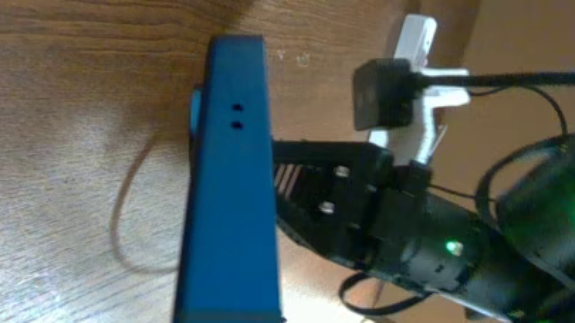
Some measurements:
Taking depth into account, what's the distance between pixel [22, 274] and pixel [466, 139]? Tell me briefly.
Roughly 87.0 cm in a straight line.
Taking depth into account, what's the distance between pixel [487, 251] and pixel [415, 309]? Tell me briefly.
Roughly 82.7 cm in a straight line.
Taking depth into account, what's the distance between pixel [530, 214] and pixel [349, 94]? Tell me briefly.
Roughly 27.3 cm in a straight line.
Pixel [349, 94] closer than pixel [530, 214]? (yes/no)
no
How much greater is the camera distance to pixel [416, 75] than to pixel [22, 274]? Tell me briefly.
Just about 7.6 cm.
